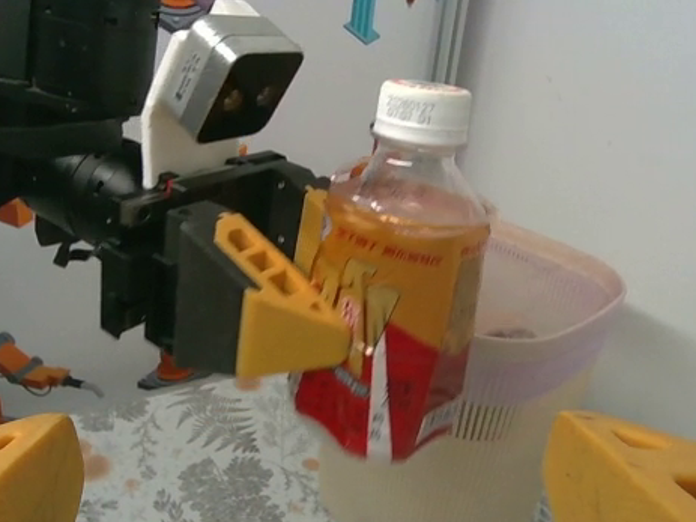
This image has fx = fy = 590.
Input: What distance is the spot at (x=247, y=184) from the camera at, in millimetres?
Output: 250 mm.
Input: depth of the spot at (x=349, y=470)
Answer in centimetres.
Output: 58.9 cm.
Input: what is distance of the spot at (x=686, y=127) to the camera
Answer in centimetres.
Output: 66.9 cm.
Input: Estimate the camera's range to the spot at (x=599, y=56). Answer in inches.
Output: 29.4 in.
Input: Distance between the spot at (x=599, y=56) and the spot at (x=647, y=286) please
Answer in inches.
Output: 11.4 in.
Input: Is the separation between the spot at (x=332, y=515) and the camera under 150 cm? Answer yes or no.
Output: Yes.
